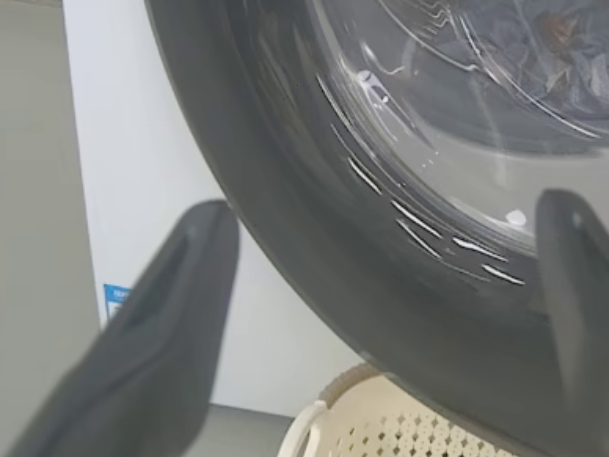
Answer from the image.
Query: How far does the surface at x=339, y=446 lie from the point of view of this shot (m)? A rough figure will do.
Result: About 0.55m.
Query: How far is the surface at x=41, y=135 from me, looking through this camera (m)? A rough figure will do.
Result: About 0.94m.
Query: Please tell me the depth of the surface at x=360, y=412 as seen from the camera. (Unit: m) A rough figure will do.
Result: About 0.55m.
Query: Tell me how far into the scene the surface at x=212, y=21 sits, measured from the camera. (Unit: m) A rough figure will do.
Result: About 0.41m.
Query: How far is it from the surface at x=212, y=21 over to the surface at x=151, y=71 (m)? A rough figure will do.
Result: About 0.07m.
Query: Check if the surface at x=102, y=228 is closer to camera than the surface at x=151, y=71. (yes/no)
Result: No.
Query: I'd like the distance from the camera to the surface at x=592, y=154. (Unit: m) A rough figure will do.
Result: About 0.45m.
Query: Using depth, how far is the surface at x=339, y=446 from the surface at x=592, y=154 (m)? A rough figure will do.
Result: About 0.26m.
